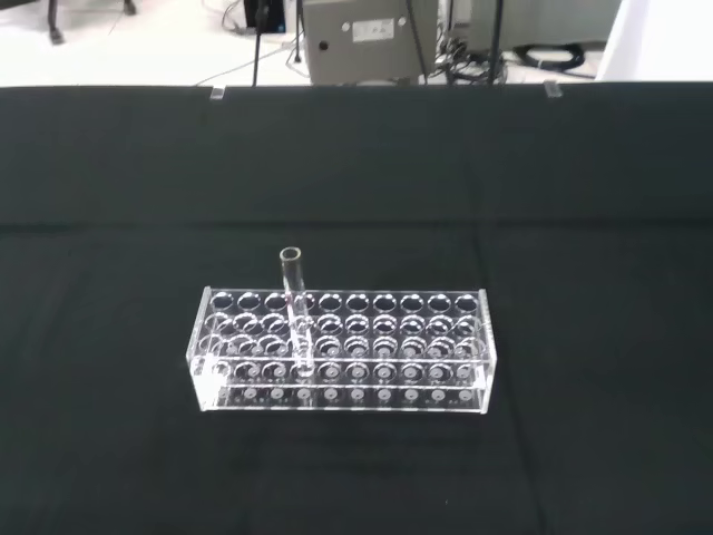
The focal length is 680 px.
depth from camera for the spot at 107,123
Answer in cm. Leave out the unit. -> 95.8
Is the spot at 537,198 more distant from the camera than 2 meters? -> No.
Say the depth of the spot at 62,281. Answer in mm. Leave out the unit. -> 720
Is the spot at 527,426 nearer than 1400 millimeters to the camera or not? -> Yes.
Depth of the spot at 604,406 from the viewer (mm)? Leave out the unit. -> 598
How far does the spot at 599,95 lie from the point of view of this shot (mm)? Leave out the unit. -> 1006
